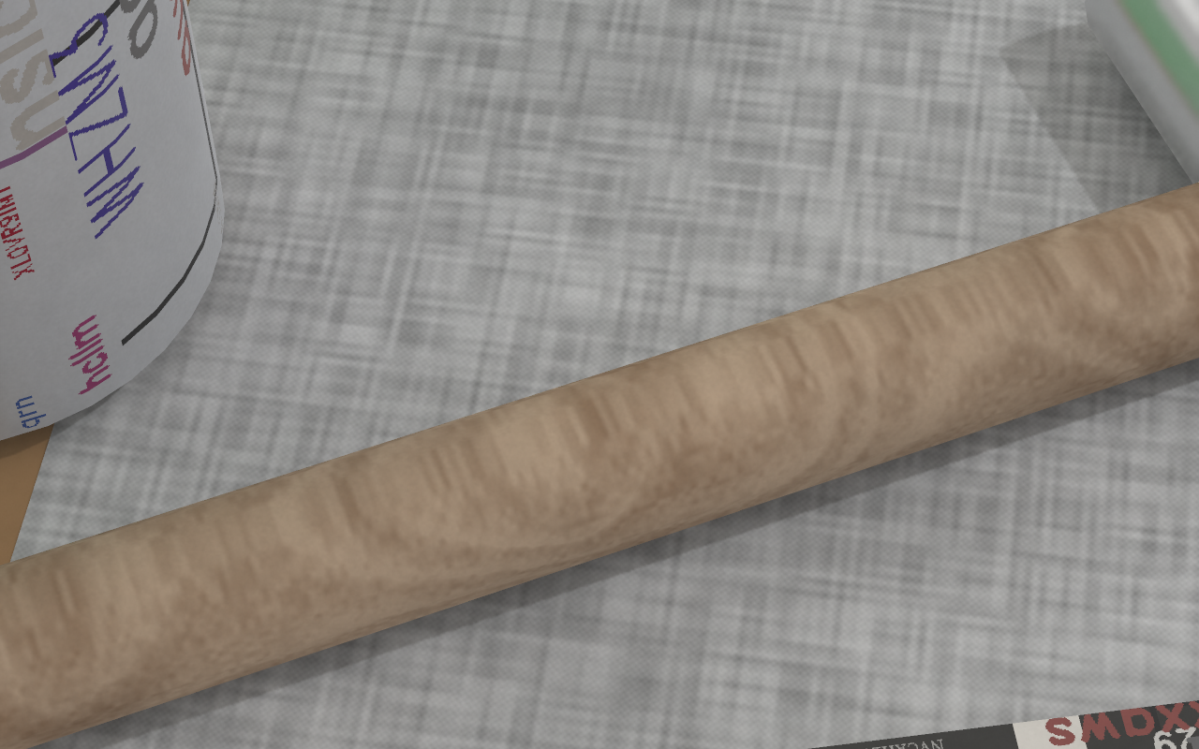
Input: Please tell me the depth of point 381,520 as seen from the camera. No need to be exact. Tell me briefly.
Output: Point 381,520 lies at roughly 0.38 m from the camera.
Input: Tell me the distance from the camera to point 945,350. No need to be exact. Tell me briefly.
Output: The range from the camera to point 945,350 is 0.40 m.
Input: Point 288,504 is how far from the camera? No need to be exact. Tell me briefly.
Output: Point 288,504 lies at roughly 0.38 m from the camera.
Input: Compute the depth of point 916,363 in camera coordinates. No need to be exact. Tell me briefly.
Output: Point 916,363 sits 0.40 m from the camera.
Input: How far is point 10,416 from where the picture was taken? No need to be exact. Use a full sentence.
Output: The estimated depth of point 10,416 from the camera is 0.41 m.
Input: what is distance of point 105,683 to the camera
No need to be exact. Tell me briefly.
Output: By my estimate, point 105,683 is 0.37 m from the camera.
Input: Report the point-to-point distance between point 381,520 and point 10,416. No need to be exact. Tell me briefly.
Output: The distance of point 381,520 from point 10,416 is about 0.06 m.
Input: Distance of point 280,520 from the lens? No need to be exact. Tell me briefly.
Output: Looking through the camera, point 280,520 is about 0.38 m away.
